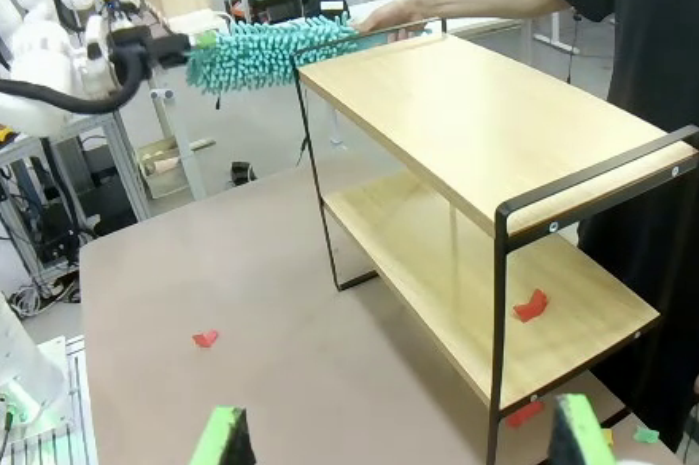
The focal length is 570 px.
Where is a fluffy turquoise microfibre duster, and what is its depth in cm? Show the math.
Position in the image: (247, 59)
Edges: (274, 26), (282, 83)
Apparent size = sqrt((282 - 274)^2 + (83 - 26)^2) = 58 px
True size ≈ 9.7 cm
Depth = focal length * true size / apparent size = 570 * 9.7 / 58 = 95.3 cm
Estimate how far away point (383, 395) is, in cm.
68.0
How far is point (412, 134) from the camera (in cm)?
46.7
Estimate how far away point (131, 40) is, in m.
0.806
